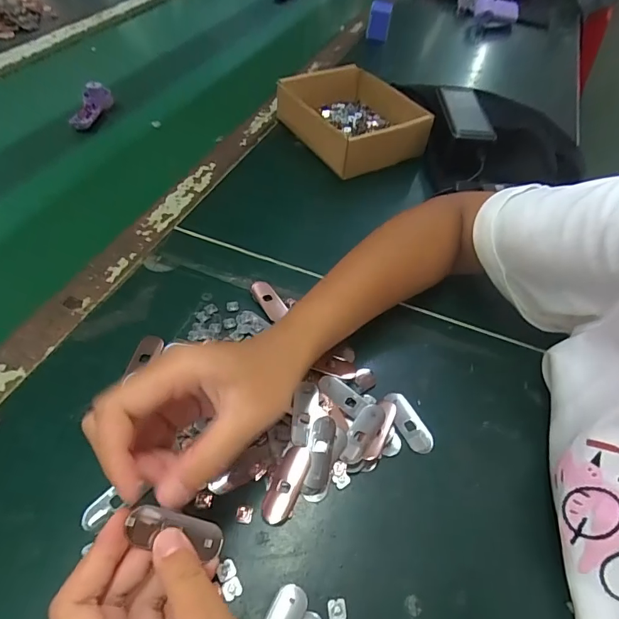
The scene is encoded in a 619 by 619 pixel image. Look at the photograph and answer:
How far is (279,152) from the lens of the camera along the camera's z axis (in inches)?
21.15

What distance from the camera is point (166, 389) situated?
213mm

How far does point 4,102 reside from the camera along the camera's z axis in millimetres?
706

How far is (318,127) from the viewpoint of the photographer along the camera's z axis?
503 millimetres

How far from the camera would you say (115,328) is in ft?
1.181

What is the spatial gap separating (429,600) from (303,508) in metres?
0.089

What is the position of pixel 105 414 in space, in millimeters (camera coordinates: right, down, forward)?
(-94, 48, 201)

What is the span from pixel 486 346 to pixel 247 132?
1.342ft

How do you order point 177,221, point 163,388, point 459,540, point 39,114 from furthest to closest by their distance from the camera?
1. point 39,114
2. point 177,221
3. point 459,540
4. point 163,388

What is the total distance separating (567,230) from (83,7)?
122.6cm

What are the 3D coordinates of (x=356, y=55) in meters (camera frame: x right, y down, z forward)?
(0.093, -0.506, 0.868)

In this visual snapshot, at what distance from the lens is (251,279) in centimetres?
40.7

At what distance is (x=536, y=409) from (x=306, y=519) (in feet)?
0.647

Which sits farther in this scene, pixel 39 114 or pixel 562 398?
pixel 39 114

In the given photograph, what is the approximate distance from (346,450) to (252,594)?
101mm

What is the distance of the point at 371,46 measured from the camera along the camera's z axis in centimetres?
86.9

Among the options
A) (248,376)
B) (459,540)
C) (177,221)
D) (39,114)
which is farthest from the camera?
(39,114)

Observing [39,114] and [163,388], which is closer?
[163,388]

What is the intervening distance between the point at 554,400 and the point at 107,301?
14.53 inches

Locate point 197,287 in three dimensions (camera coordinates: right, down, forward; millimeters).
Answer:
(-102, -20, 395)

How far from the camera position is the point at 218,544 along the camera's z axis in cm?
22.4

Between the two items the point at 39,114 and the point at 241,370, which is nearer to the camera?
the point at 241,370

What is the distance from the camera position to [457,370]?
359 mm
